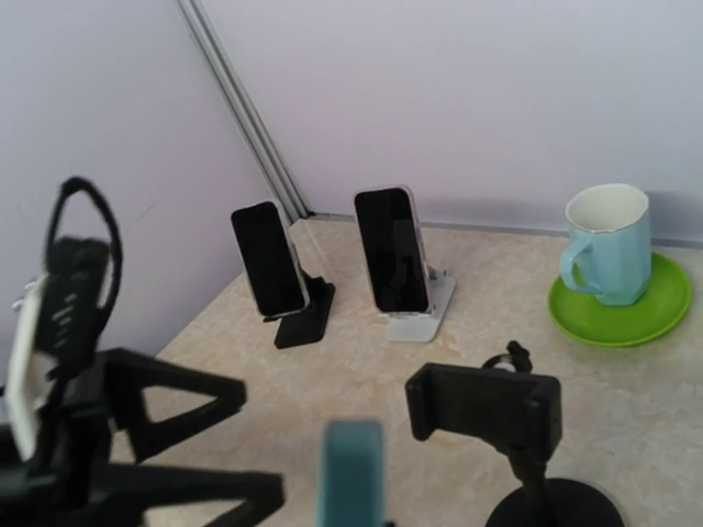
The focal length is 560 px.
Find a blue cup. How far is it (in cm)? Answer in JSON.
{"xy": [609, 249], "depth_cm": 50.1}
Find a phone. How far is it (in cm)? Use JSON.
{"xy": [277, 282], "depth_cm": 71.5}
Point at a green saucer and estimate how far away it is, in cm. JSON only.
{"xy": [597, 324], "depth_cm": 55.1}
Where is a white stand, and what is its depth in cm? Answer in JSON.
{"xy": [411, 326], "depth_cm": 66.6}
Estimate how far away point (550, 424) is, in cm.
23.2
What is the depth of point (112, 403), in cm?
29.3
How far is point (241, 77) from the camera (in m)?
0.928
